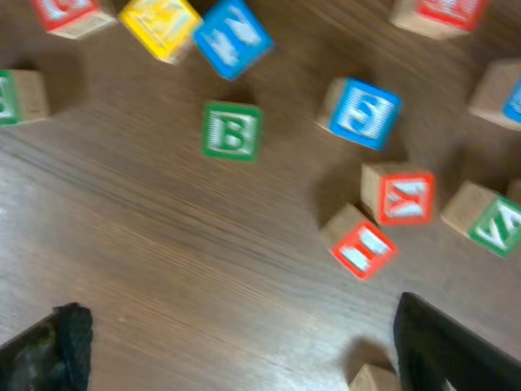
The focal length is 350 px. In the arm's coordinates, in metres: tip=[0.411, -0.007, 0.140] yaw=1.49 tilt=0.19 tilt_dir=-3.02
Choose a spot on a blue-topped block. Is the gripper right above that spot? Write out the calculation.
Blue-topped block: at (365, 114)
Going straight down, the gripper lands at: (238, 186)
Gap right in the image ≈ 0.068 m
Gap up in the image ≈ 0.050 m
Image right, in the arm's axes = (cos(yaw), sin(yaw)) = (cos(1.49), sin(1.49)) = (0.081, 0.997)
Image up, in the arm's axes = (-sin(yaw), cos(yaw)) = (-0.997, 0.081)
Move = gap right * image right + gap up * image up = 0.068 * (0.081, 0.997) + 0.050 * (-0.997, 0.081) = (-0.044, 0.072) m
Target = tip + move = (0.411, -0.007) + (-0.044, 0.072) = (0.367, 0.065) m
Length of the move = sqrt((-0.044)^2 + 0.072^2) = 0.084 m
Lined up (within 0.02 m)? 0.084 >= 0.02, so no
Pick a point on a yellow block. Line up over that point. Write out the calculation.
Yellow block: at (162, 21)
Going straight down, the gripper lands at: (238, 186)
Gap right in the image ≈ -0.040 m
Gap up in the image ≈ 0.096 m
Image right, in the arm's axes = (cos(yaw), sin(yaw)) = (cos(1.49), sin(1.49)) = (0.081, 0.997)
Image up, in the arm's axes = (-sin(yaw), cos(yaw)) = (-0.997, 0.081)
Move = gap right * image right + gap up * image up = -0.040 * (0.081, 0.997) + 0.096 * (-0.997, 0.081) = (-0.099, -0.032) m
Target = tip + move = (0.411, -0.007) + (-0.099, -0.032) = (0.312, -0.039) m
Length of the move = sqrt((-0.099)^2 + (-0.032)^2) = 0.104 m
Lined up before moving (within 0.02 m)? 0.104 >= 0.02, so no
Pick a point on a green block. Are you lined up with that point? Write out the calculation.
Green block: at (232, 126)
Going straight down, the gripper lands at: (238, 186)
Gap right in the image ≈ -0.003 m
Gap up in the image ≈ 0.043 m
Image right, in the arm's axes = (cos(yaw), sin(yaw)) = (cos(1.49), sin(1.49)) = (0.081, 0.997)
Image up, in the arm's axes = (-sin(yaw), cos(yaw)) = (-0.997, 0.081)
Move = gap right * image right + gap up * image up = -0.003 * (0.081, 0.997) + 0.043 * (-0.997, 0.081) = (-0.043, 0.000) m
Target = tip + move = (0.411, -0.007) + (-0.043, 0.000) = (0.368, -0.007) m
Length of the move = sqrt((-0.043)^2 + 0.000^2) = 0.043 m
Lined up (within 0.02 m)? 0.043 >= 0.02, so no
